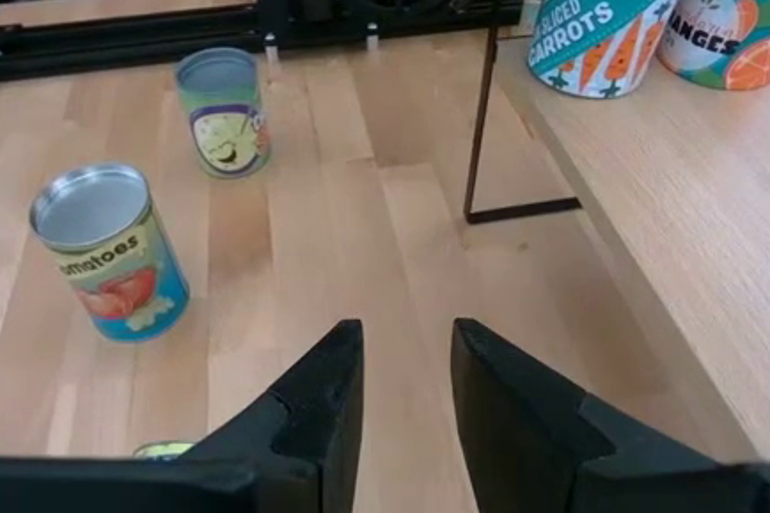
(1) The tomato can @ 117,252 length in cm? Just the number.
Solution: 12.0
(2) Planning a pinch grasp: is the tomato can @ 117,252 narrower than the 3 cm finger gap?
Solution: No.
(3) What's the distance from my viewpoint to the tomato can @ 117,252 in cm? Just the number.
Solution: 32.7
